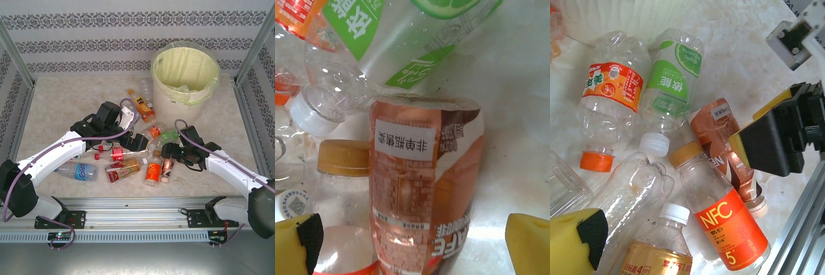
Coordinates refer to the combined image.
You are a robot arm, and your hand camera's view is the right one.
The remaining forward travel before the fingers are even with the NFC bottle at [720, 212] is 4.5 inches.
